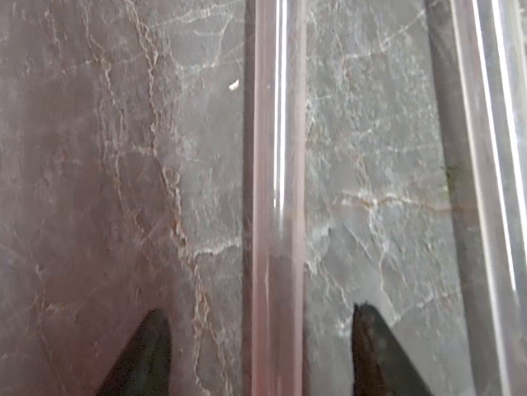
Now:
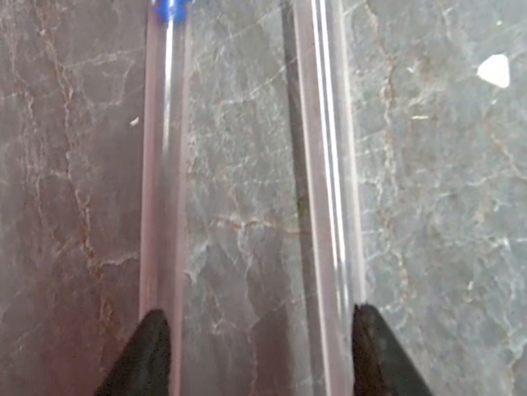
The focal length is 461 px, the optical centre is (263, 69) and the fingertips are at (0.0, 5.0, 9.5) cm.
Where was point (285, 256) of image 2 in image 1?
[432, 238]
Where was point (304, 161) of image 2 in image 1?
[458, 122]
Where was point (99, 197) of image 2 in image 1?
[192, 175]
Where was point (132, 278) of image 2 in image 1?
[235, 269]
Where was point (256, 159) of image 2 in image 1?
[391, 122]
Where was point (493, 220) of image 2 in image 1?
out of view
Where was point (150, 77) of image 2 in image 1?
[254, 32]
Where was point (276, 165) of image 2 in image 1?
[417, 129]
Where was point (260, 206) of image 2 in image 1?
[397, 179]
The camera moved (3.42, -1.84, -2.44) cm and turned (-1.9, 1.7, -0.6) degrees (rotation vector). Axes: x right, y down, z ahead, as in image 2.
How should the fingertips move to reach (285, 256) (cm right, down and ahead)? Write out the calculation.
Same point in image 1: (432, 238)
Lens distortion: small
With the camera's turn undone = (432, 238) rotated by (1.9, -1.7, 0.6) degrees = (413, 221)
Shift in x = 413 - 285 = 128 px
Pixels from centre = 413 - 263 = 150 px
Depth = (focal length × move right - pixels from centre × move ahead) / shift = (461 × 3.42 - 150 × (-2.44)) / 128 = (1576.62 - (-366)) / 128 = 1942.62 / 128 = 15.2 cm
Right of the camera ≈ 0.7 cm
Down from the camera ≈ 5.8 cm
Offset = (right, down, depth) - fingertips = (0.7, 5.8, 15.2) - (0.0, 5.0, 9.5) = (0.7, 0.8, 5.7) cm
Between the fingers? no
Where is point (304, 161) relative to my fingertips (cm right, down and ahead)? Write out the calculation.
Same point in image 1: (458, 122)
Lens distortion: small
With the camera's turn undone = (458, 122) rotated by (1.9, -1.7, 0.6) degrees = (441, 108)
Shift in x = 441 - 304 = 137 px
Pixels from centre = 441 - 263 = 178 px
Depth = (focal length × move right - pixels from centre × move ahead) / shift = (461 × 3.42 - 178 × (-2.44)) / 137 = (1576.62 - (-434.32)) / 137 = 2010.94 / 137 = 14.7 cm
Right of the camera ≈ 1.3 cm
Down from the camera ≈ 2.7 cm
Offset = (right, down, depth) - fingertips = (1.3, 2.7, 14.7) - (0.0, 5.0, 9.5) = (1.3, -2.3, 5.2) cm
Between the fingers? no
